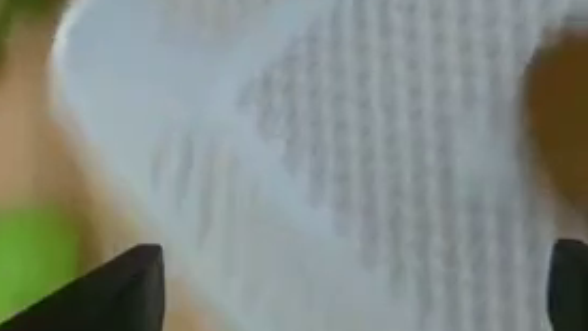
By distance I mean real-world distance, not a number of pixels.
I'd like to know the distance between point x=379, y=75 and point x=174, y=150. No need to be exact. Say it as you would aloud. Eight centimetres
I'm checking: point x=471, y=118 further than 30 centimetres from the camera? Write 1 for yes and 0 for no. 0
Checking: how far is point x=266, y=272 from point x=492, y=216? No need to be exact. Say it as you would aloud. Eight centimetres
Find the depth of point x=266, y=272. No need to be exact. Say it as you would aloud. Twenty-five centimetres
